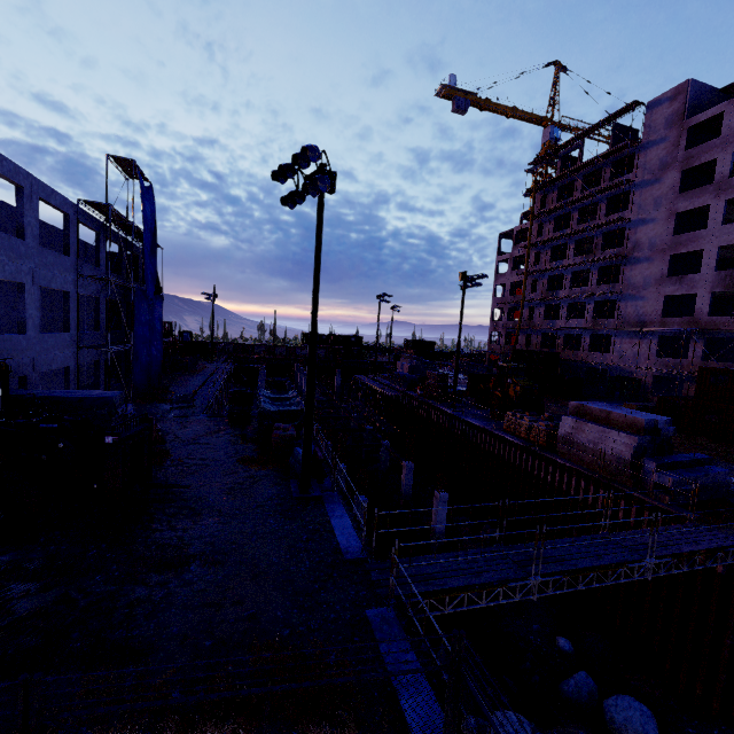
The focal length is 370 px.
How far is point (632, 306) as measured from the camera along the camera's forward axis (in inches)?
1570

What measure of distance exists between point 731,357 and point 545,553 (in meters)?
43.1

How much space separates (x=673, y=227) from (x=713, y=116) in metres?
9.62

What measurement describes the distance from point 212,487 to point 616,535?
45.0 ft

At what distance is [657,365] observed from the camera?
3712 centimetres

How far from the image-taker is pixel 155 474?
559 inches

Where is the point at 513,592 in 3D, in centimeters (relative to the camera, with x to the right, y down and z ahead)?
(729, 1124, 1830)

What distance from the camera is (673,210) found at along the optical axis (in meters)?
36.3

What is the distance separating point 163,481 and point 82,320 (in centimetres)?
2423

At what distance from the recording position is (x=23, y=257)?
51.5ft

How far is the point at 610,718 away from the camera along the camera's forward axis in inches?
479

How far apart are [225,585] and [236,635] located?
1578 mm

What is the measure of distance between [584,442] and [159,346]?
32183 mm

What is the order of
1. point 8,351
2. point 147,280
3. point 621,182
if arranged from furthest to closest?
point 621,182
point 147,280
point 8,351

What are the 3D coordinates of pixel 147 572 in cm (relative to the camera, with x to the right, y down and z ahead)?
(-509, 477, 850)

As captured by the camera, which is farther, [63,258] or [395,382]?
[395,382]

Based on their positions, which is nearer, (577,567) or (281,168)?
(577,567)

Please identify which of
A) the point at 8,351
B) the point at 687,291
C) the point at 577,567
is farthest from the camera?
the point at 687,291

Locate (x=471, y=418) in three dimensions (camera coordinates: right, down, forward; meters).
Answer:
(8.02, 3.90, 28.06)

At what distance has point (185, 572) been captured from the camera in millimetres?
8633

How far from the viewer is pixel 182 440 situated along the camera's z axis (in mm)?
18078

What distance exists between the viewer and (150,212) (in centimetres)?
2694

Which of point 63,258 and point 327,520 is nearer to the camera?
point 327,520
